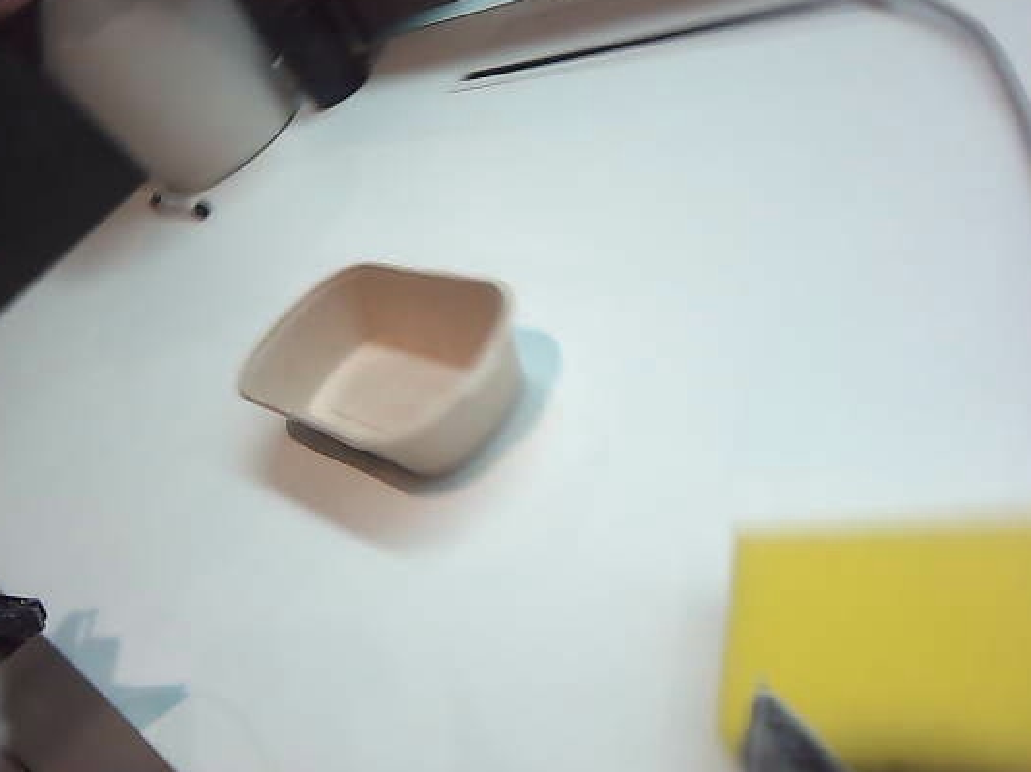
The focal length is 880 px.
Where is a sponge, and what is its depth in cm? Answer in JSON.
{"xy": [904, 637], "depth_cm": 24.2}
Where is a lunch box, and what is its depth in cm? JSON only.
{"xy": [478, 300], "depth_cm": 46.7}
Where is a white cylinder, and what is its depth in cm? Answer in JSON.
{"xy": [171, 68], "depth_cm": 90.0}
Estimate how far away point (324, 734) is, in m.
0.365
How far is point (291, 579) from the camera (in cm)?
44.3
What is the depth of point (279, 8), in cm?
104.2
